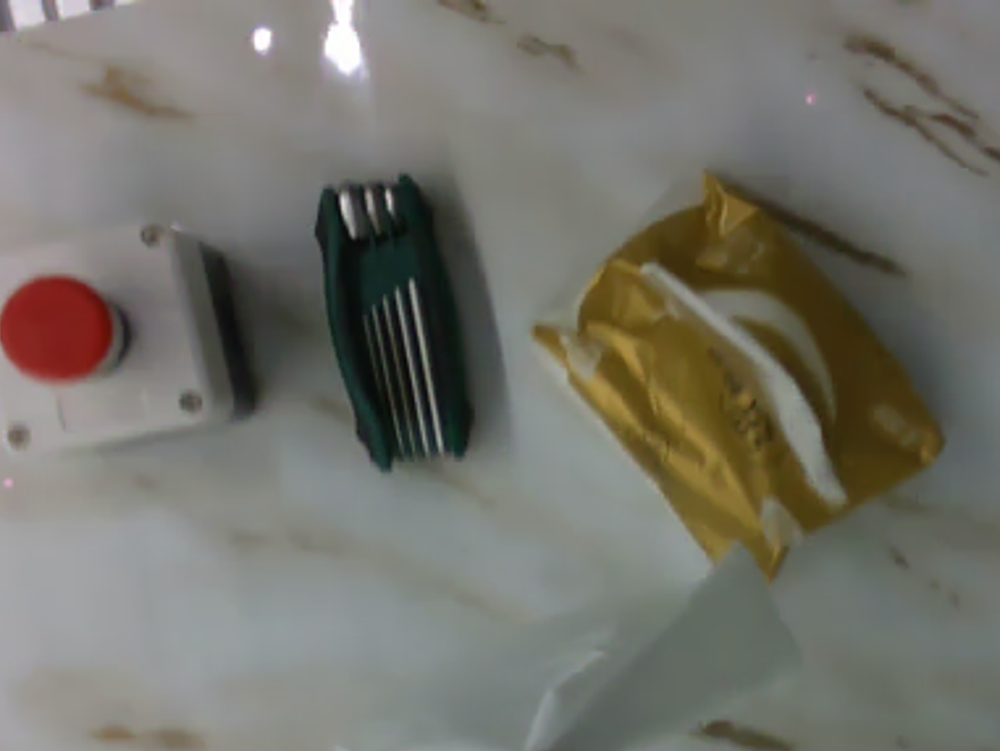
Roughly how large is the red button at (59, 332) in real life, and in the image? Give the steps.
Actual size ~ 3.4 cm
Opposite edges: (18, 291), (98, 371)
Size in the image = sqrt((98 - 18)**2 + (371 - 291)**2) = 113 px
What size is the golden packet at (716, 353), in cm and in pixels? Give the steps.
Actual size ~ 11.9 cm
Opposite edges: (627, 245), (846, 510)
Size in the image = sqrt((846 - 627)**2 + (510 - 245)**2) = 344 px
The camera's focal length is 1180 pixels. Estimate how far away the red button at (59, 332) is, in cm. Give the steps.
Depth = focal length * actual size / size in the image = 1180 * 3.4 / 113 = 35.5 cm
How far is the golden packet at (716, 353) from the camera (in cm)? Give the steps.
Depth = focal length * actual size / size in the image = 1180 * 11.9 / 344 = 40.8 cm
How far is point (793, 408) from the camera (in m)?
0.40
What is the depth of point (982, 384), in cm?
46.7
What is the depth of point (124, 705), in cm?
46.5
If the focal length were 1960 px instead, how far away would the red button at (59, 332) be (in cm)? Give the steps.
Depth = focal length * actual size / size in the image = 1960 * 3.4 / 113 = 59.0 cm
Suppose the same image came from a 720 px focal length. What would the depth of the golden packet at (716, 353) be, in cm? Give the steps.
Depth = focal length * actual size / size in the image = 720 * 11.9 / 344 = 24.9 cm
